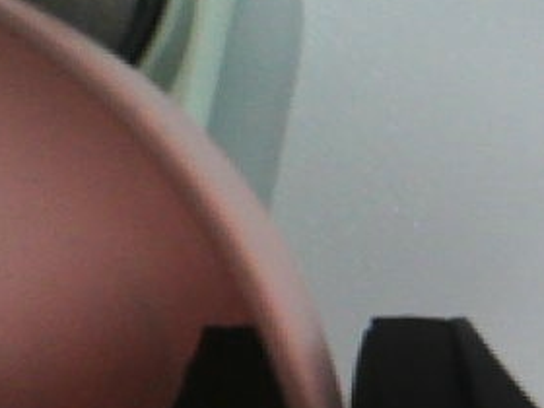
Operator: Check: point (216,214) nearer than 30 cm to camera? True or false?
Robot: True
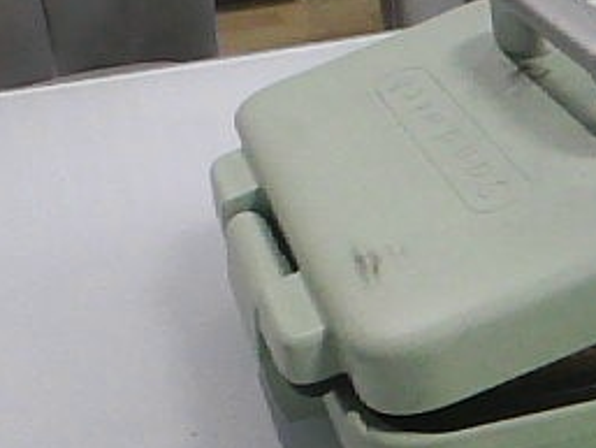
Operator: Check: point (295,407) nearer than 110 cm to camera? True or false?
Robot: True
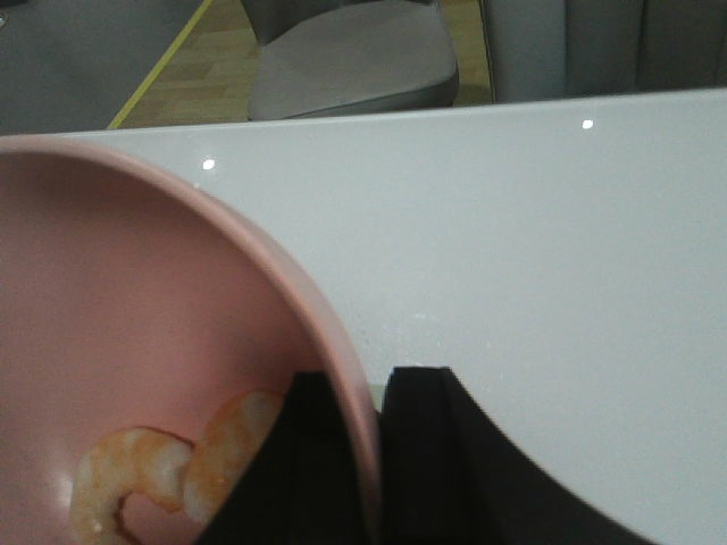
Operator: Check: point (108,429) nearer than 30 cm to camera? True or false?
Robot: True
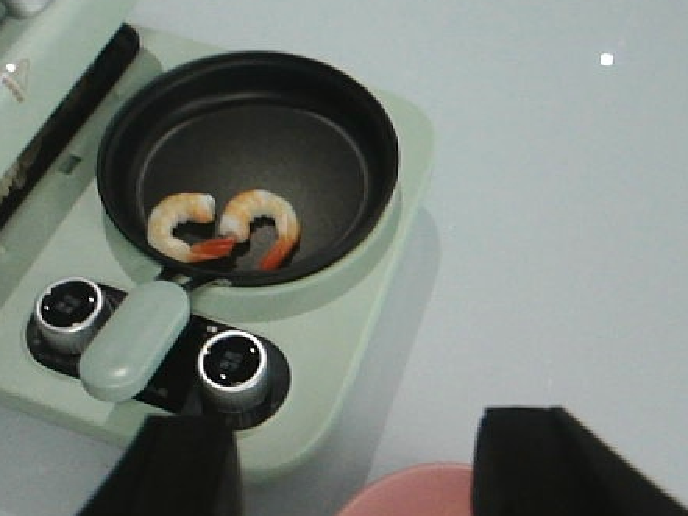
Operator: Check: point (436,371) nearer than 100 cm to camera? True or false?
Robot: True
